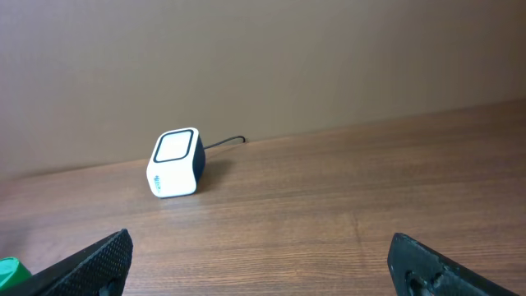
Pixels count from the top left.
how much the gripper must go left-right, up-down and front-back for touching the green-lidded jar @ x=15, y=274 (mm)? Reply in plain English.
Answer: Roughly 252 millimetres to the left, 160 millimetres down and 119 millimetres forward.
